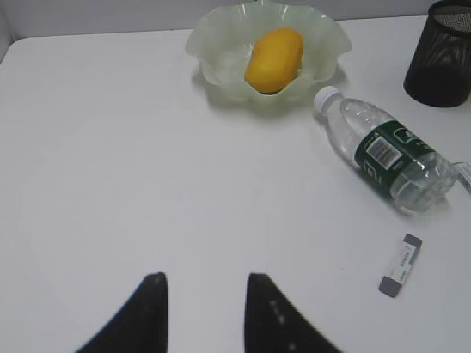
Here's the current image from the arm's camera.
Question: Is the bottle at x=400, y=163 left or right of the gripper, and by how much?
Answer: Right: 19.0 cm.

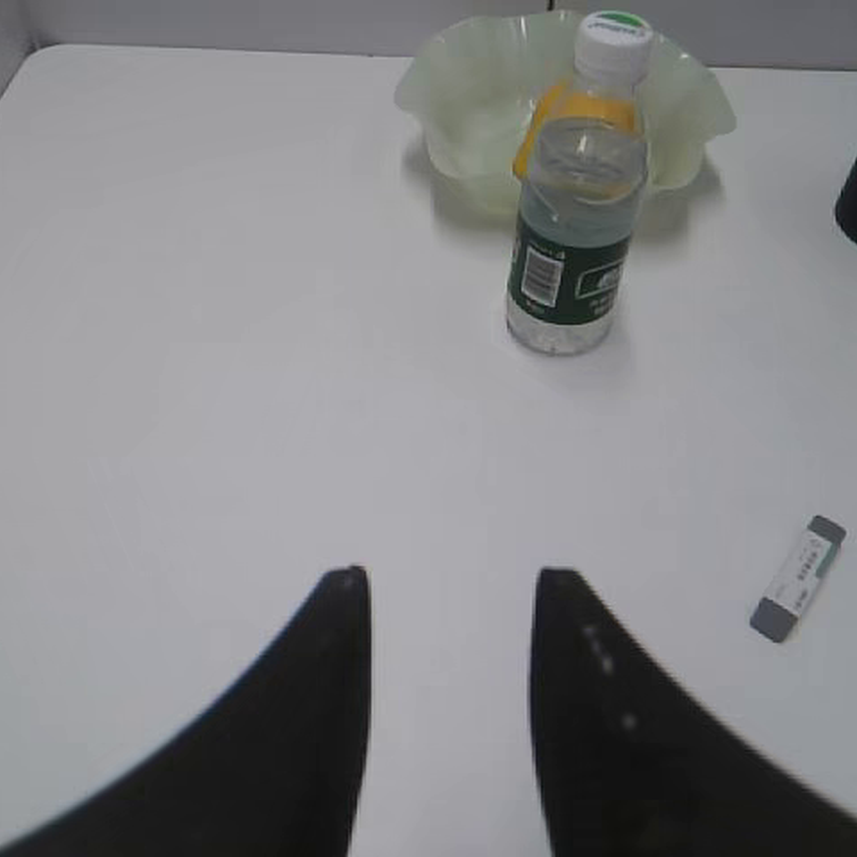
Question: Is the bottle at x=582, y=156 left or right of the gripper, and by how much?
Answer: Right: 6.4 cm.

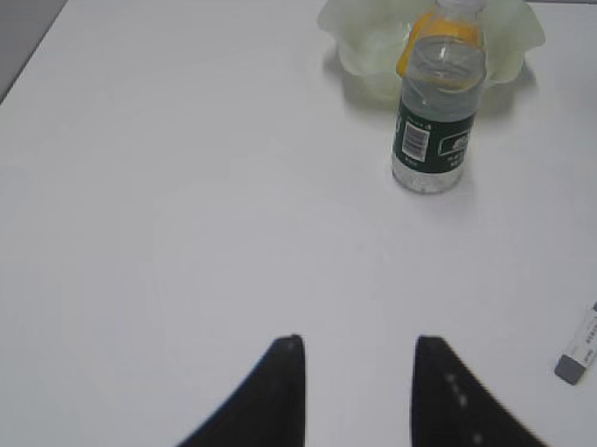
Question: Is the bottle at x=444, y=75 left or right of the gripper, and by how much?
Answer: Right: 6.3 cm.

